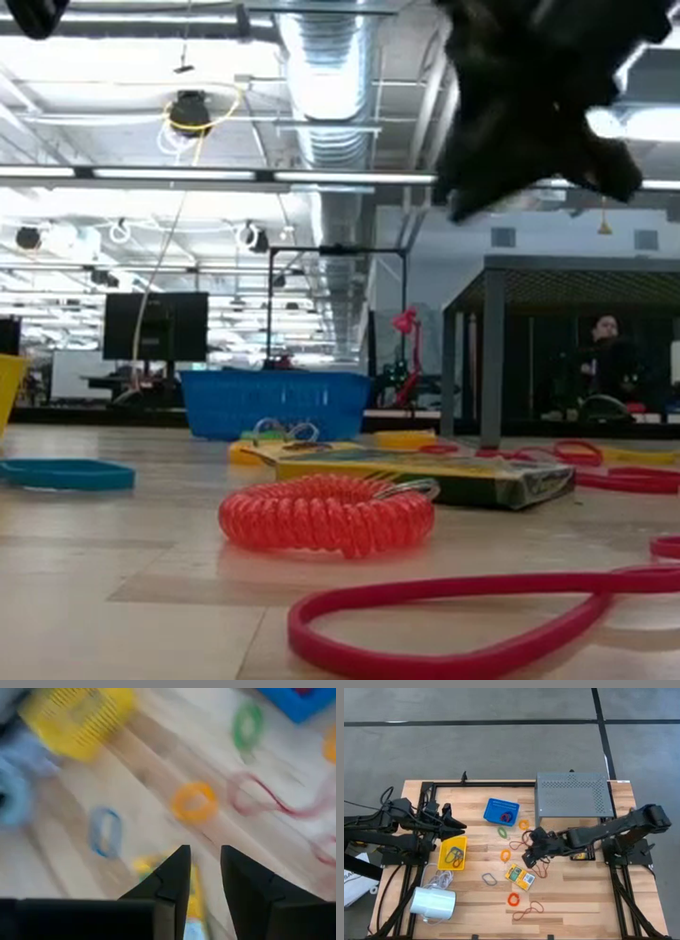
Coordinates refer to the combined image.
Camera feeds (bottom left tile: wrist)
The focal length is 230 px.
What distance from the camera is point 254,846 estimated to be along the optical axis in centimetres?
23.3

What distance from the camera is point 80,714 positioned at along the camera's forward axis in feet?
1.297

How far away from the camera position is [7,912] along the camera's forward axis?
37 mm

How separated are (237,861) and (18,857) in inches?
15.76

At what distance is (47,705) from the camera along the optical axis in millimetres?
372

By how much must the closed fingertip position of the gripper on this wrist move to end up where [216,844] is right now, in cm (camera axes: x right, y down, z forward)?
(3.6, 1.5, 14.2)

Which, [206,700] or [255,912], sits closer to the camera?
[255,912]

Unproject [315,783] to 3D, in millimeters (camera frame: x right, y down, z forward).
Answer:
(152, -31, 223)

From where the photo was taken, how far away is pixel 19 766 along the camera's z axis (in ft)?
1.264

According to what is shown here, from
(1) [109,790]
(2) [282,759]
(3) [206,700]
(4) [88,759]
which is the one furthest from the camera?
(4) [88,759]

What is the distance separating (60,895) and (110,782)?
171mm

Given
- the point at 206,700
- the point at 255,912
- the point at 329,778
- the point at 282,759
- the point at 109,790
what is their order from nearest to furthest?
the point at 255,912, the point at 329,778, the point at 282,759, the point at 206,700, the point at 109,790

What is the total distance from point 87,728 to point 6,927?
13.06 inches

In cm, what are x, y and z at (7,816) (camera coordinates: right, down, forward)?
(-26.3, 0.4, 39.1)

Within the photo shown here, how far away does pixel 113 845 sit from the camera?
0.308m

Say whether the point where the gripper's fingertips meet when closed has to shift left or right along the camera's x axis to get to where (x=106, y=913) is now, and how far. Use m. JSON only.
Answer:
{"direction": "left", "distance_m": 0.028}

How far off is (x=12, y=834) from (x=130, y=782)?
23.7 cm

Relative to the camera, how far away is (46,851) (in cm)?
35.7

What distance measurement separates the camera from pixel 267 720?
0.859 ft

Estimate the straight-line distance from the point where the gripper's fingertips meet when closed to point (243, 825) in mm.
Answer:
150

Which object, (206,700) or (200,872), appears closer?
(200,872)

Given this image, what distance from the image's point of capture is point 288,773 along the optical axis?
0.236 metres

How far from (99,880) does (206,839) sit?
15.3 centimetres

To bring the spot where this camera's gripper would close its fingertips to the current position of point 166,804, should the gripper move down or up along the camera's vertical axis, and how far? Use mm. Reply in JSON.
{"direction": "up", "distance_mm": 31}

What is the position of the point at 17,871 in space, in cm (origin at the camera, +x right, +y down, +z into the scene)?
(-23.5, 9.0, 37.1)

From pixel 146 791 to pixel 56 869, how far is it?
17.4 centimetres
